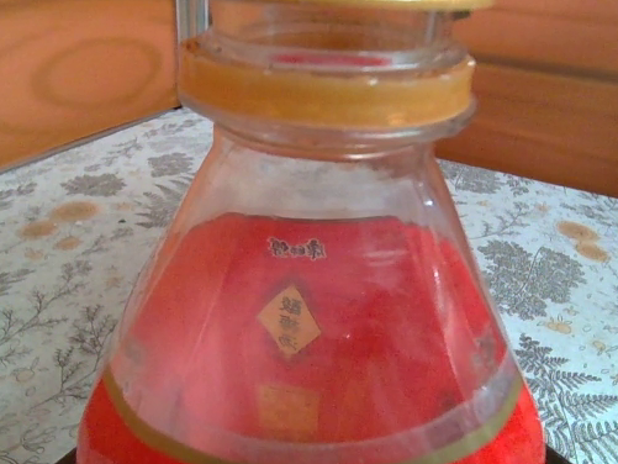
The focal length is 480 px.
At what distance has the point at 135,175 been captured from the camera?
20.24 inches

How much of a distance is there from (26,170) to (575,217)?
0.582m

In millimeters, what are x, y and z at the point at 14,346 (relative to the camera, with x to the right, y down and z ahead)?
(-179, 69, 285)

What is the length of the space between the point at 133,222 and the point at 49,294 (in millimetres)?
113

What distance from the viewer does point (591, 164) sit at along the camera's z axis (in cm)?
61.4

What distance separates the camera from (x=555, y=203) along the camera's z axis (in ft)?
1.787

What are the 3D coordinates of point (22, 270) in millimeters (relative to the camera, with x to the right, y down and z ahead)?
(-212, 29, 351)

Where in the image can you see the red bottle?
(313, 443)

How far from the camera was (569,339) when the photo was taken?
336mm

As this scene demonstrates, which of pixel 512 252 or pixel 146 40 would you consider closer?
pixel 512 252

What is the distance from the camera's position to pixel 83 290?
0.337m

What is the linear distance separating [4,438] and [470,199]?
466 mm

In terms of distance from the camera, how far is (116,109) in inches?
26.81

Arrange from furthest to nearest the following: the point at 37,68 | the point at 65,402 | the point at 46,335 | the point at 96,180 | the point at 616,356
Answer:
the point at 37,68 → the point at 96,180 → the point at 616,356 → the point at 46,335 → the point at 65,402

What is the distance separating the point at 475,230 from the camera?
47.1cm

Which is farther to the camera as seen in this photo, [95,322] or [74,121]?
[74,121]

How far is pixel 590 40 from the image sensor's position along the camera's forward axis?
0.562 m

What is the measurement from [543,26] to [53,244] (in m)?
0.578
